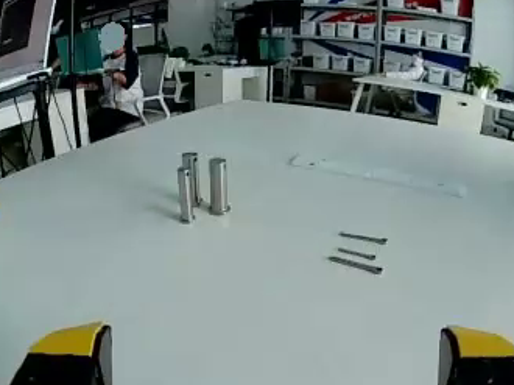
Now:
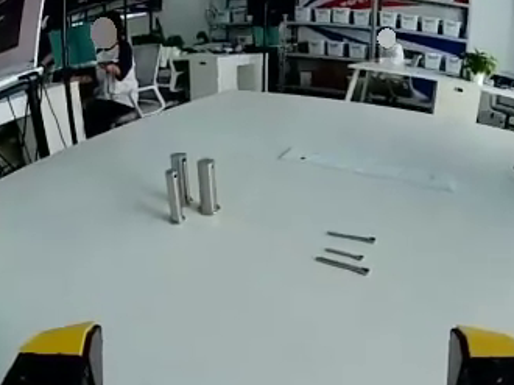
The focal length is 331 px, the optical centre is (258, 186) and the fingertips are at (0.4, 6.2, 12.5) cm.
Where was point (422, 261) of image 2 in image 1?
[433, 262]
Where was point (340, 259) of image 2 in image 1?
[352, 258]
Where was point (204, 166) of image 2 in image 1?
[216, 165]
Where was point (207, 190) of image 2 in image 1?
[218, 190]
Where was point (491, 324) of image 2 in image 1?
[485, 326]
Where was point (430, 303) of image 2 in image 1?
[436, 305]
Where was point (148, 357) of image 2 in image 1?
[159, 356]
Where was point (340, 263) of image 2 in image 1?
[352, 262]
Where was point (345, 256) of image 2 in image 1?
[357, 256]
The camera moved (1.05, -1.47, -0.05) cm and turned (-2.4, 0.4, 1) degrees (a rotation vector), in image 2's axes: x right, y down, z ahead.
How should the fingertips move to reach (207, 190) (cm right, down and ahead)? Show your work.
Match in image 1: (218, 190)
Lens distortion: small
Without the rotation = (218, 190) rotated by (2.4, -0.4, -1) degrees = (216, 177)
Disparity in y = 177 - 190 = -13 px
Pixels from centre = 177 - 186 = -9 px
Depth = (focal length × move down - pixels from centre × move ahead) / disparity = (331 × (-1.47) - (-9) × (-0.05)) / (-13) = (-486.57 - 0.45) / (-13) = -487.02 / (-13) = 37.5 cm
Right of the camera ≈ -5.7 cm
Down from the camera ≈ 0.6 cm
Offset = (right, down, depth) - fingertips = (-5.7, 0.6, 37.5) - (0.4, 6.2, 12.5) = (-6.1, -5.6, 25.0) cm
Between the fingers? no
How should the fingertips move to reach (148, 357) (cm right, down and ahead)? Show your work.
Match in image 1: (159, 356)
Lens distortion: too large to triangulate
Estimated depth ≈ 20.2 cm
Right of the camera ≈ -7.7 cm
Down from the camera ≈ 12.1 cm
Offset = (right, down, depth) - fingertips = (-7.7, 12.1, 20.2) - (0.4, 6.2, 12.5) = (-8.1, 5.9, 7.7) cm
Between the fingers? no
